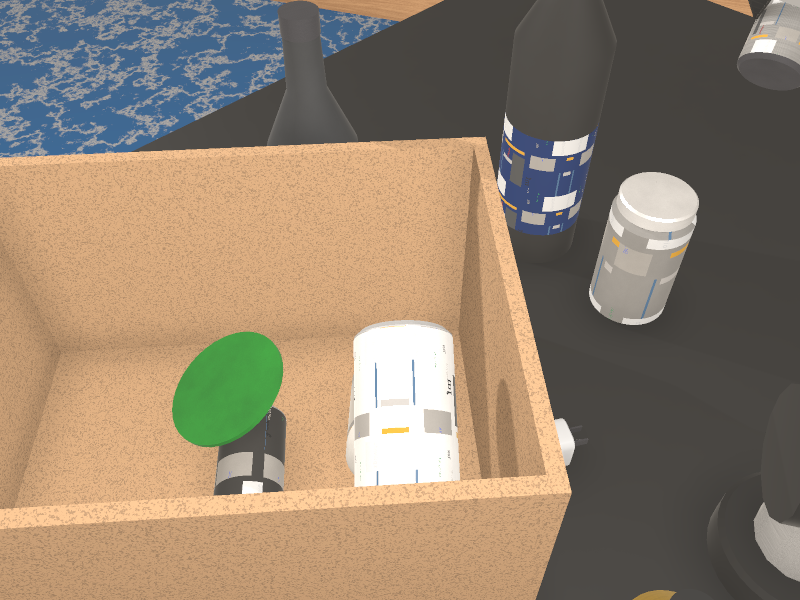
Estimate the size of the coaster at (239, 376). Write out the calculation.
True size ≈ 10.4 cm
Edge pixels: (181, 435), (273, 343)
Size in the image = √((273 − 181)² + (435 − 343)²) = 130 px
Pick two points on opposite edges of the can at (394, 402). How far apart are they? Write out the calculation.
True size ≈ 6.3 cm
Edge pixels: (354, 404), (455, 399)
Size in the image = √((455 − 354)² + (404 − 399)²) = 101 px
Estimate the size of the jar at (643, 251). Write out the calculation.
True size ≈ 14.6 cm
Edge pixels: (624, 323), (664, 173)
Size in the image = √((664 − 624)² + (323 − 173)²) = 155 px
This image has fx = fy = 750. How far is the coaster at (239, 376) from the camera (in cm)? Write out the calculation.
Distance = focal length × true size / size in the image = 750 × 10.4 / 130 = 60.0 cm
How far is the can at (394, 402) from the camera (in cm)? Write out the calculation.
Distance = focal length × true size / size in the image = 750 × 6.3 / 101 = 46.8 cm
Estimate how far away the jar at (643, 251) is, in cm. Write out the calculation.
Distance = focal length × true size / size in the image = 750 × 14.6 / 155 = 70.6 cm
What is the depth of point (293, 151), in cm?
56.4
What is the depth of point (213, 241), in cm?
62.2
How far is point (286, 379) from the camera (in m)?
0.689
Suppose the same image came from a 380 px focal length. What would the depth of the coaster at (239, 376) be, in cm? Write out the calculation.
Distance = focal length × true size / size in the image = 380 × 10.4 / 130 = 30.4 cm
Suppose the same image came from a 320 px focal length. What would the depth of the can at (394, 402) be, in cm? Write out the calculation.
Distance = focal length × true size / size in the image = 320 × 6.3 / 101 = 20.0 cm
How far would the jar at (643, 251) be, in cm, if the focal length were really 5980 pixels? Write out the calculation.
Distance = focal length × true size / size in the image = 5980 × 14.6 / 155 = 563.3 cm
